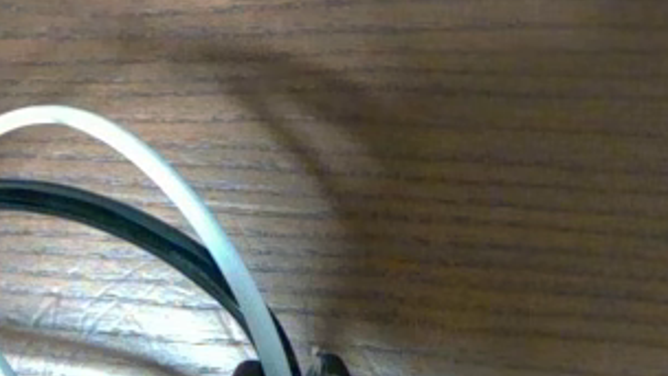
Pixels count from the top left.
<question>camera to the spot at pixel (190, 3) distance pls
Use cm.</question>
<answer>13.5 cm</answer>
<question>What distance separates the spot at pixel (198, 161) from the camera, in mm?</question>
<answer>135 mm</answer>
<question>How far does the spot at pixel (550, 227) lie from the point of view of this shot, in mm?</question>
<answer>132 mm</answer>
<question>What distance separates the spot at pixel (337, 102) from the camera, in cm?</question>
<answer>13.4 cm</answer>
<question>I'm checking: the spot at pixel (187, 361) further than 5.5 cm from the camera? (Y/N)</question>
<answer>Y</answer>
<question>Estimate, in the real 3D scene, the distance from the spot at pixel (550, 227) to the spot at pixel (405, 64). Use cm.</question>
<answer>3.9 cm</answer>
